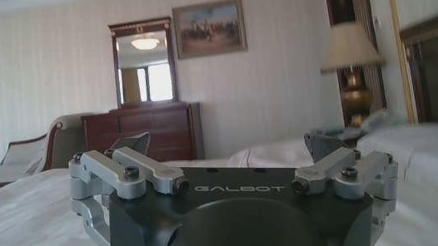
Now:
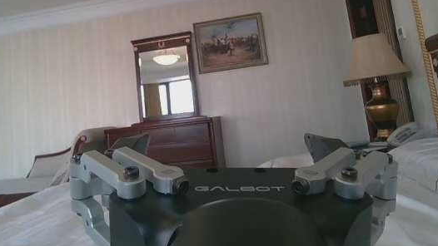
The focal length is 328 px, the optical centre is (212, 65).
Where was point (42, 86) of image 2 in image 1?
[15, 72]
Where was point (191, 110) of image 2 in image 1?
[170, 96]
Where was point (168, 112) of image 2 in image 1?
[147, 98]
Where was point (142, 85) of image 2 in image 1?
[120, 70]
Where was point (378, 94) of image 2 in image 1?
[353, 81]
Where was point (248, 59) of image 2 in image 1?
[227, 45]
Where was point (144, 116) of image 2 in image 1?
[122, 102]
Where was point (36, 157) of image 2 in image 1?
[10, 144]
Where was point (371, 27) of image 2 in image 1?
[349, 14]
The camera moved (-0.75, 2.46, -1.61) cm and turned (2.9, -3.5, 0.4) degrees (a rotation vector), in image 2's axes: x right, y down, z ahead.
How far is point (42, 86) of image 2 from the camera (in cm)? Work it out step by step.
Same point in image 1: (15, 72)
Lens distortion: small
With the camera's turn undone = (15, 72) rotated by (-2.9, 3.5, -0.4) degrees = (41, 89)
Parallax in y = 89 − 86 = 3 px, too small to triangulate
Estimated depth ≈ 394.7 cm
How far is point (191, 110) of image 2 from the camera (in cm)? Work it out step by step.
Same point in image 1: (170, 96)
Lens distortion: small
With the camera's turn undone = (170, 96) rotated by (-2.9, 3.5, -0.4) degrees = (190, 113)
Parallax in y = 113 − 110 = 3 px, too small to triangulate
Estimated depth ≈ 356.1 cm
